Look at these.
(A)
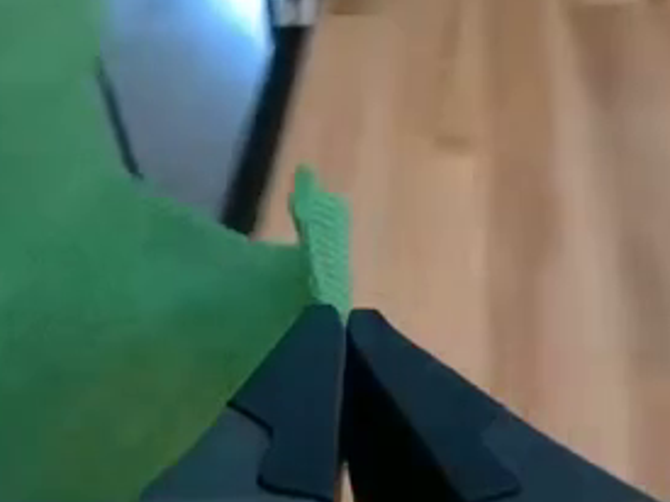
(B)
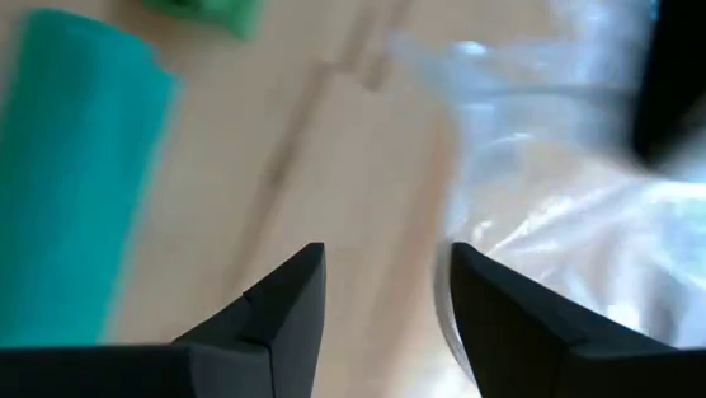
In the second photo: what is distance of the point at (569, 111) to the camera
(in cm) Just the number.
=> 34.8
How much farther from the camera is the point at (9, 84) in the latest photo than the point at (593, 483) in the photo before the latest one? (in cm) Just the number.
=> 5.9
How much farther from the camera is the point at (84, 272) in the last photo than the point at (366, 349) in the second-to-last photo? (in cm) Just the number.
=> 4.2
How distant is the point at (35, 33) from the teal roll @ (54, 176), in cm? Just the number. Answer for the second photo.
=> 4.4
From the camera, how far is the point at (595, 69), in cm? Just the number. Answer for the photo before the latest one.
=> 40.6
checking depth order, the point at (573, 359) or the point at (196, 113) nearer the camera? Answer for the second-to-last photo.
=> point at (573, 359)
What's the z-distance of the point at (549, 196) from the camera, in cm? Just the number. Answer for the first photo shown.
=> 34.8
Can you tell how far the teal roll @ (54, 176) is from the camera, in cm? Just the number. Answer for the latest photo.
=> 12.4
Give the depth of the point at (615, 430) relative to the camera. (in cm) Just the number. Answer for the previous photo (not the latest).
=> 27.1
